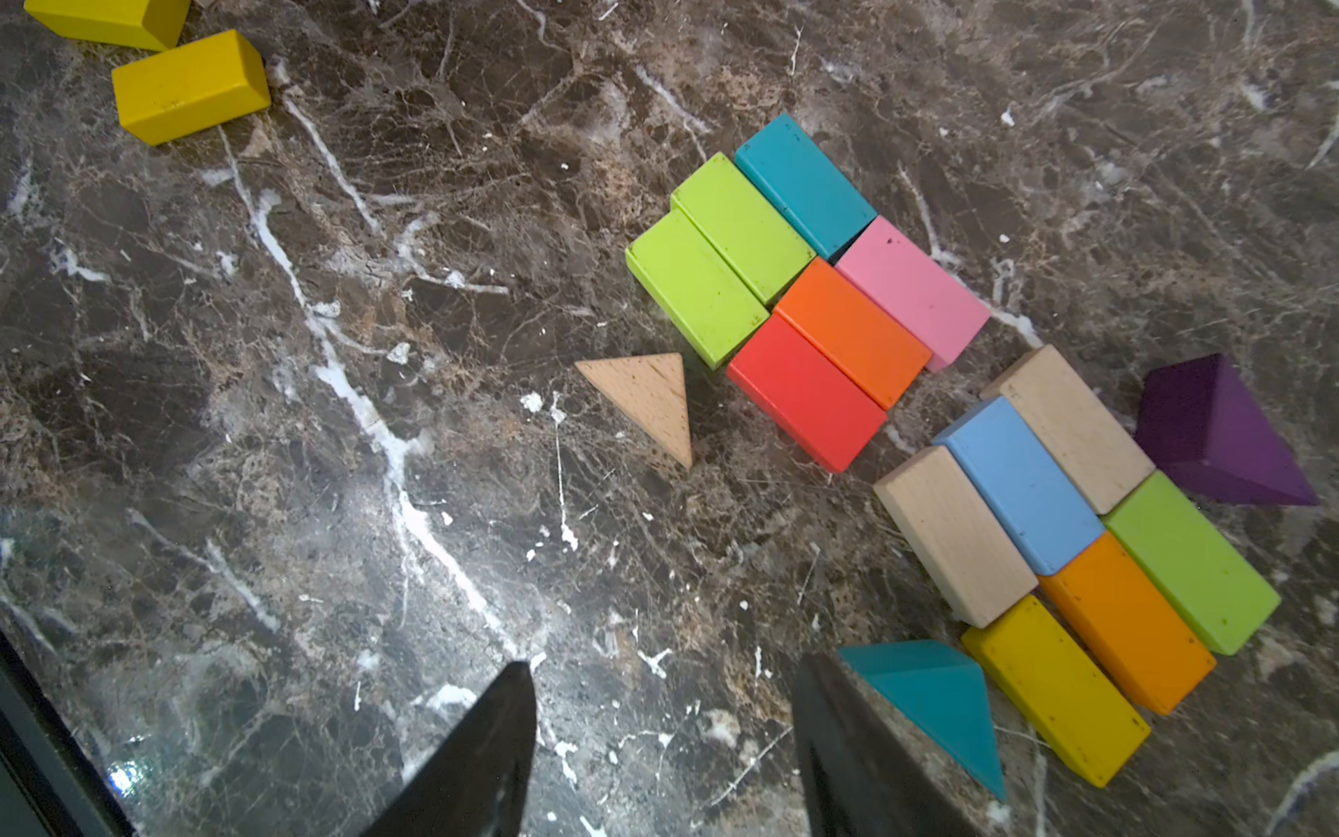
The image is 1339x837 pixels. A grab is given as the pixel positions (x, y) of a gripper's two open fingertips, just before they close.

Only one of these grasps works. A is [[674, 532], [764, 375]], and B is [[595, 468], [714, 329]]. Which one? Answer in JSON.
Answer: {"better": "B", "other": "slips"}

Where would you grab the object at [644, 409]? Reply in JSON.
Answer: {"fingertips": [[618, 446], [693, 349]]}

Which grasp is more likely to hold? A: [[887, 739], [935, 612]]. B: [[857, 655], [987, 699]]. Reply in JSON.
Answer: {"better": "A", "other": "finger_hits_object"}

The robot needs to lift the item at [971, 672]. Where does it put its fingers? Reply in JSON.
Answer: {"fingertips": [[883, 736], [959, 619]]}

